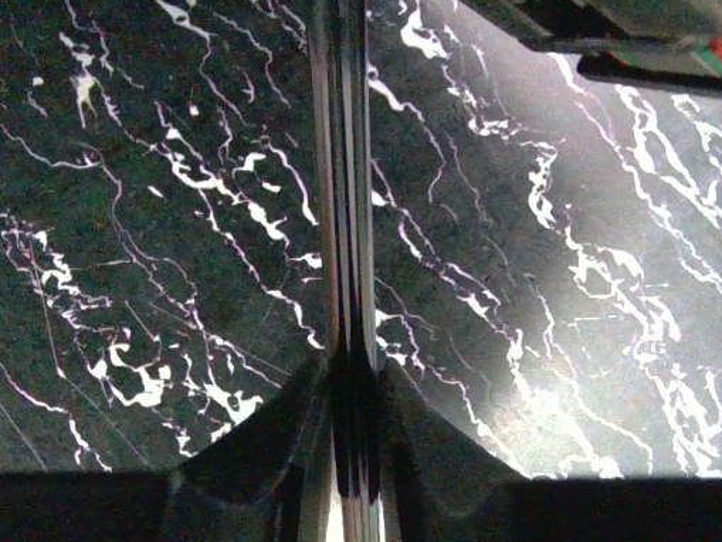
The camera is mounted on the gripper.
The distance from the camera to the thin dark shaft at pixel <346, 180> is ten centimetres.
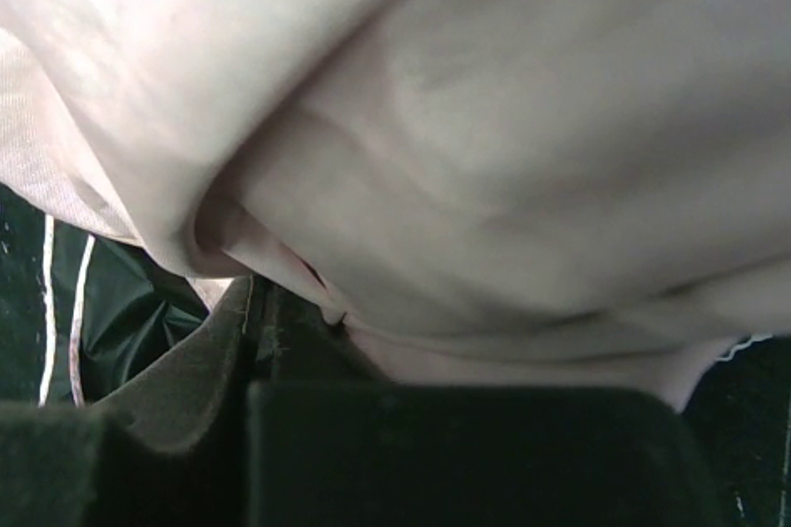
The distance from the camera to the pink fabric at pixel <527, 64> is ten centimetres.
